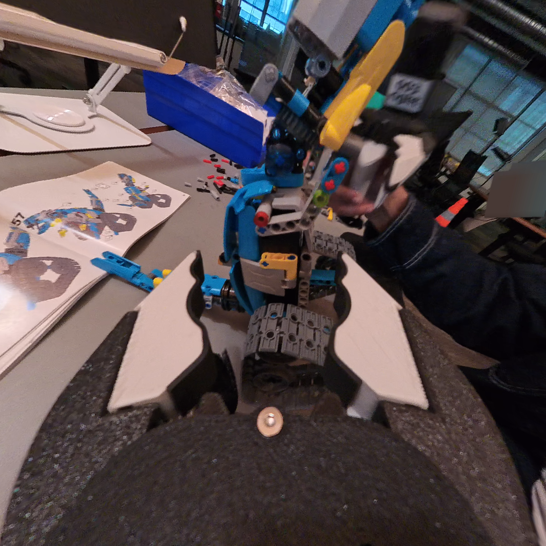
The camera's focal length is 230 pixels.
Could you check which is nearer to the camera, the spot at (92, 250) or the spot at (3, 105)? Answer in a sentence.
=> Between the spot at (92, 250) and the spot at (3, 105), the one more in the foreground is the spot at (92, 250).
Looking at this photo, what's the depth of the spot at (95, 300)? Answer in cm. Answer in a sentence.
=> In camera coordinates, the spot at (95, 300) has a depth of 20.4cm.
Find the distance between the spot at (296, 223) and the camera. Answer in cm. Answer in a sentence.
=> The spot at (296, 223) lies at roughly 12.3cm from the camera.
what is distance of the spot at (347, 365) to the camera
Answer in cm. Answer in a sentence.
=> The spot at (347, 365) appears at a camera distance of 6.8cm.
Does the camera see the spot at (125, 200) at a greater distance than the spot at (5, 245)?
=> Yes
